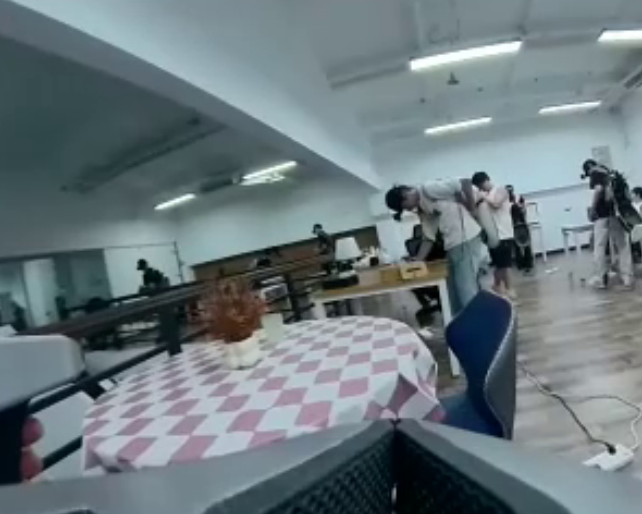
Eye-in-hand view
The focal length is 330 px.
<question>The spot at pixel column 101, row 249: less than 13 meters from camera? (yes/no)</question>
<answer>yes</answer>
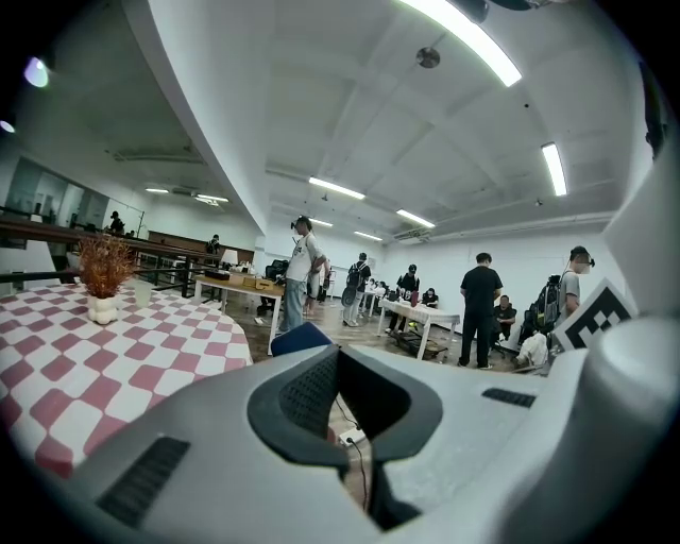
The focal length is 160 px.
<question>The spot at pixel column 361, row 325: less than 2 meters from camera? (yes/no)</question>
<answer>no</answer>
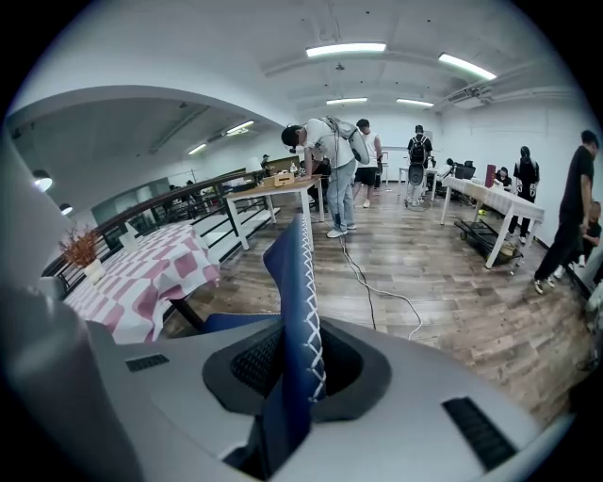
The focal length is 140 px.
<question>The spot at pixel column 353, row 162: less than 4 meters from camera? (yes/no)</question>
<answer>yes</answer>
